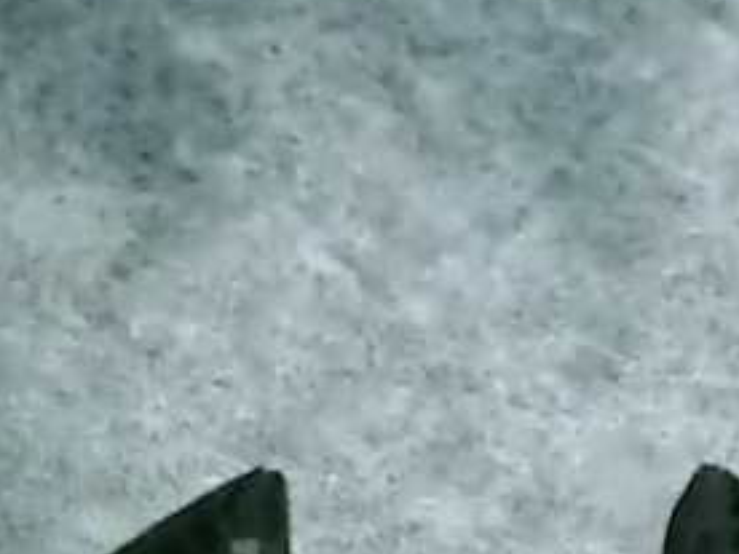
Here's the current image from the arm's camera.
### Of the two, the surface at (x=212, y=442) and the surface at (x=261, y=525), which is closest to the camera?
The surface at (x=261, y=525)

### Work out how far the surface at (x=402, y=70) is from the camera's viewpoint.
0.137 m

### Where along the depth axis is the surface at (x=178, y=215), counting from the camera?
0.146 m

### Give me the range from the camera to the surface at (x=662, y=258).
0.146 m

